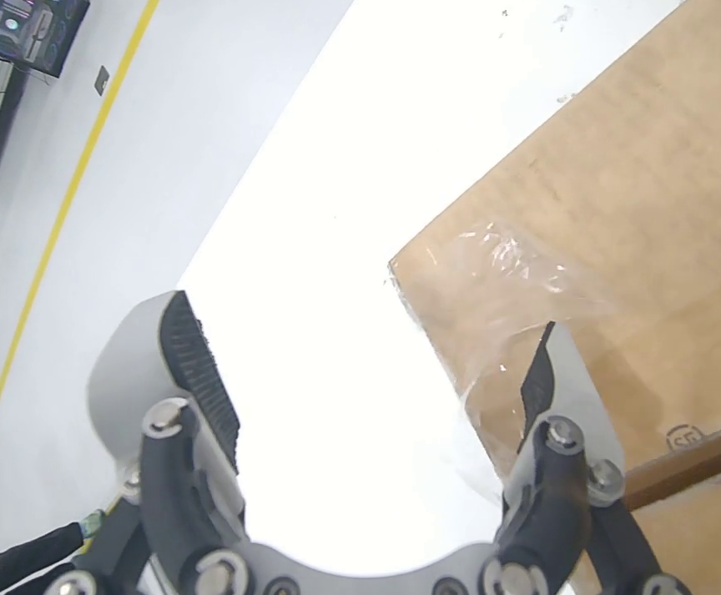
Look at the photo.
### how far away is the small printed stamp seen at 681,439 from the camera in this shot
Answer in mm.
114

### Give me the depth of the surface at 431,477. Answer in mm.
348

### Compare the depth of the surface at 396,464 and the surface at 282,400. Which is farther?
surface at 282,400

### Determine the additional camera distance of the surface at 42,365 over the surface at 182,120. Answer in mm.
672

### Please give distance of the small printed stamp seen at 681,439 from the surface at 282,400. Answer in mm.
385

